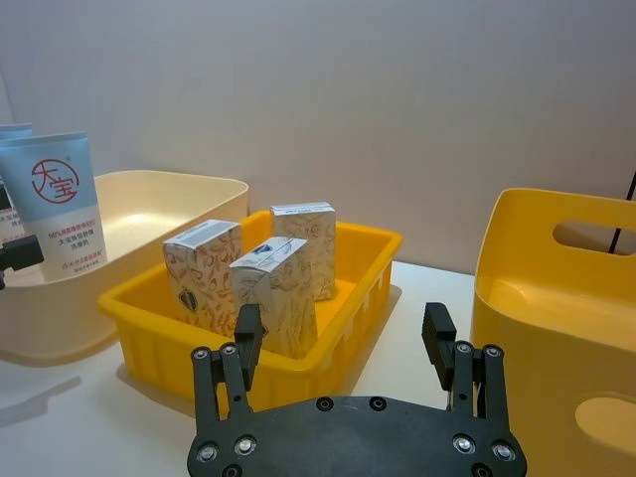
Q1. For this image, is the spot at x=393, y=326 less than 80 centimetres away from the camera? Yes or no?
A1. Yes.

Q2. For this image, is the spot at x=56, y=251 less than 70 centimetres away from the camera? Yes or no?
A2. Yes.

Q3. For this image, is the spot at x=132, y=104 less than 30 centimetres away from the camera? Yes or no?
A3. No.

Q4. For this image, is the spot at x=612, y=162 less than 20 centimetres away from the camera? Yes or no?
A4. No.

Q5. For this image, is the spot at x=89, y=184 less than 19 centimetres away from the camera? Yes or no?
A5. No.

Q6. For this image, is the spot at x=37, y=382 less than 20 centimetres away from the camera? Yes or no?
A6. No.

